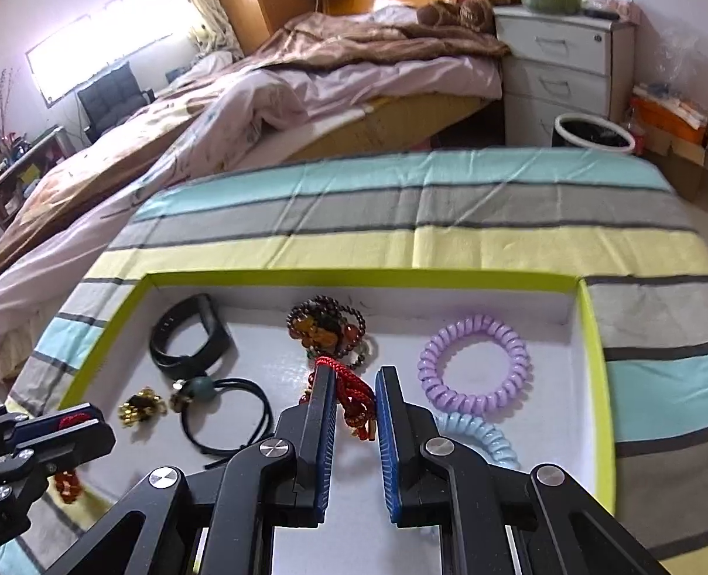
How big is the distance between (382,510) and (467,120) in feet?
4.35

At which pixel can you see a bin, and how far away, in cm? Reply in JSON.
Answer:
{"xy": [595, 132], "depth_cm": 81.6}

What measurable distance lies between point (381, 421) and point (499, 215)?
19.0 centimetres

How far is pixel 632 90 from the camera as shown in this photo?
84.5 cm

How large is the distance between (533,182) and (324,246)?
172 millimetres

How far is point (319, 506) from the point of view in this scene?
65 mm

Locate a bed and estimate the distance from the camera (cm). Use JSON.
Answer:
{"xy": [296, 88], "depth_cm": 76.7}

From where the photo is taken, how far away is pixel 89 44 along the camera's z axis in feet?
5.45

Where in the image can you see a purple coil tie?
[475, 363]

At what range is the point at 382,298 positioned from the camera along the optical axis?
7.42 inches

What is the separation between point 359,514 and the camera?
12.8 cm

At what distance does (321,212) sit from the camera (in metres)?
0.29

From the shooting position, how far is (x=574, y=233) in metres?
0.21

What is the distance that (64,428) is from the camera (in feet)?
0.41

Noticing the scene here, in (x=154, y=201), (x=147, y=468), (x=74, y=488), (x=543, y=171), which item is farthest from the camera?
(x=154, y=201)

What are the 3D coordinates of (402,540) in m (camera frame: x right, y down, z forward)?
(0.019, 0.100, 0.116)

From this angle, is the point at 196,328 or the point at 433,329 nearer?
the point at 433,329

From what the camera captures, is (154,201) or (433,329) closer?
(433,329)

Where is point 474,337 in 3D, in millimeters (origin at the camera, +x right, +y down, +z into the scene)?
(60, 25, 172)

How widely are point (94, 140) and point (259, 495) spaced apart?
8.787ft
